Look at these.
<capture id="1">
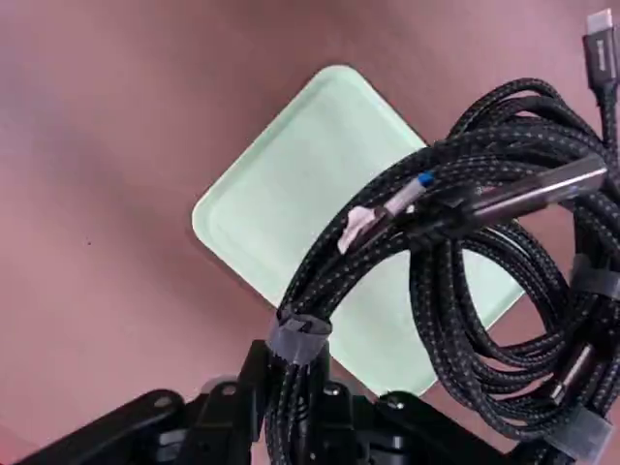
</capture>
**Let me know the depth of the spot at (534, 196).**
Its depth is about 4 in.

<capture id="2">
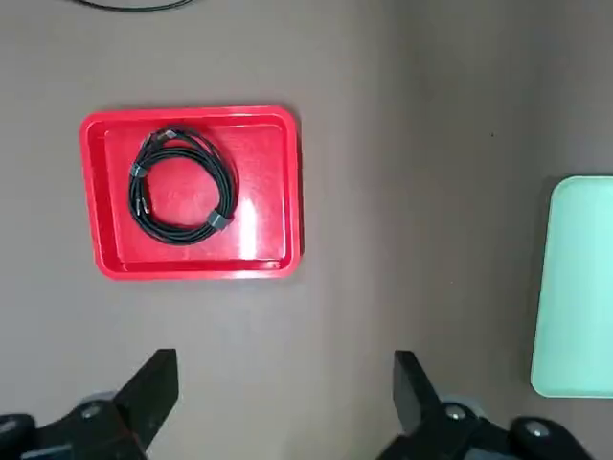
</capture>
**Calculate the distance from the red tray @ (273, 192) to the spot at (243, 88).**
About 7 in apart.

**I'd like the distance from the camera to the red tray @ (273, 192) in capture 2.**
About 24 in from the camera.

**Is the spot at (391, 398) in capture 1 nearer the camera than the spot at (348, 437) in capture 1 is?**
no

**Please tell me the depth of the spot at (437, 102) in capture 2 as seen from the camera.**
The spot at (437, 102) in capture 2 sits about 22 in away.

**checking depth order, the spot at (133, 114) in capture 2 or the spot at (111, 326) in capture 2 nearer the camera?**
I'd say the spot at (133, 114) in capture 2.

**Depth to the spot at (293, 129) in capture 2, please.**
22 in.

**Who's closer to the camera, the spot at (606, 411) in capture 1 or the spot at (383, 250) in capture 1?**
The spot at (383, 250) in capture 1, by the look of it.

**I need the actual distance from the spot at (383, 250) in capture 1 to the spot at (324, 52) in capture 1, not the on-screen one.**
Somewhere around 15 in.

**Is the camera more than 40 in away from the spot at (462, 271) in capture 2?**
no

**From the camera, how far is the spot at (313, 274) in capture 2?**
It's roughly 24 in from the lens.

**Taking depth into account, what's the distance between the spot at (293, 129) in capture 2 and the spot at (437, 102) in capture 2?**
That's roughly 9 in.

